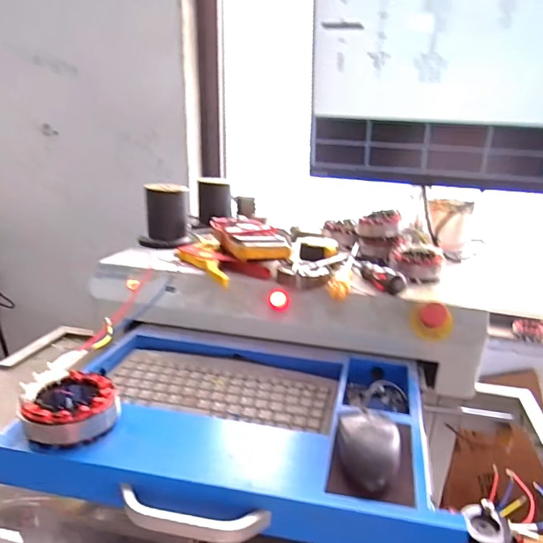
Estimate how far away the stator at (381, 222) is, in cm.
86.1
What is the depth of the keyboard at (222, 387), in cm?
59.8
